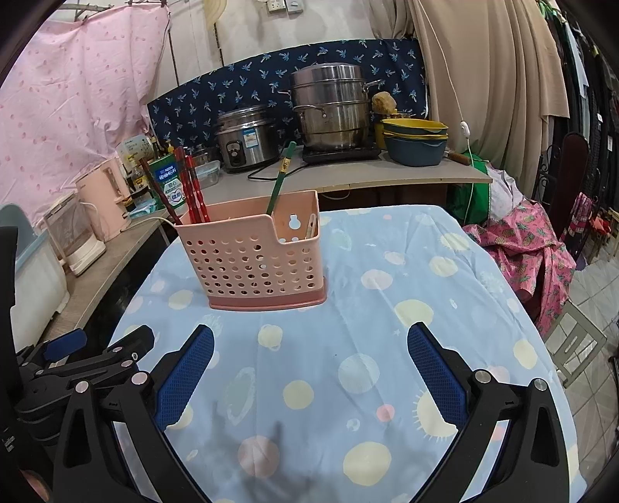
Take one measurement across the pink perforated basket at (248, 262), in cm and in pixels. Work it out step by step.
True size ≈ 15.9 cm
Edge pixels: (245, 199), (259, 310)
Size in the image = √((259 − 245)² + (310 − 199)²) = 112 px
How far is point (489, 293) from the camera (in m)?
0.292
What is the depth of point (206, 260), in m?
0.301
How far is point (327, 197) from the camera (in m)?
0.705
